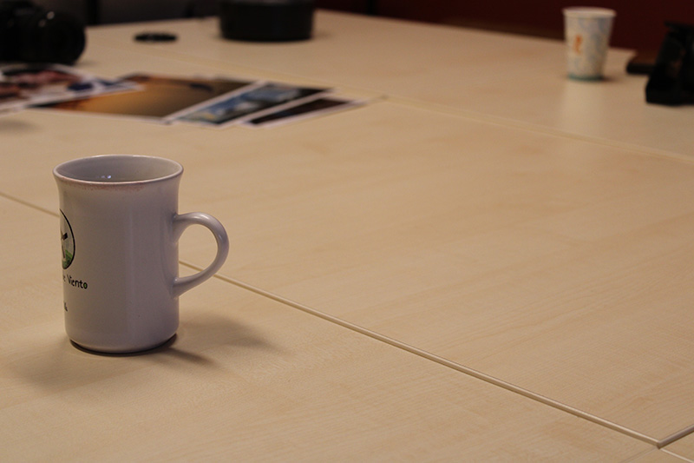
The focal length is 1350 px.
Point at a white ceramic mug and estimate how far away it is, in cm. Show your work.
Position in the image: (124, 250)
Edges: (122, 155), (126, 351)
Apparent span = √((126 - 122)² + (351 - 155)²) = 196 px
Real span ≈ 11.8 cm
Distance = focal length · real span / apparent span = 1350 · 11.8 / 196 = 81.3 cm
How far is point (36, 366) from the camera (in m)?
0.81
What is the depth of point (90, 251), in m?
0.81
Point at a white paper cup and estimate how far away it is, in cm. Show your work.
Position in the image: (587, 40)
Edges: (585, 79), (590, 7)
Apparent span = √((590 - 585)² + (79 - 7)²) = 72 px
Real span ≈ 7.7 cm
Distance = focal length · real span / apparent span = 1350 · 7.7 / 72 = 144.4 cm
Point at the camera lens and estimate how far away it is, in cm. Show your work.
Position in the image: (50, 38)
Edges: (19, 37), (85, 39)
Apparent span = √((85 - 19)² + (39 - 37)²) = 66 px
Real span ≈ 7.2 cm
Distance = focal length · real span / apparent span = 1350 · 7.2 / 66 = 147.3 cm
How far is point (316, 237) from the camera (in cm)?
97.5
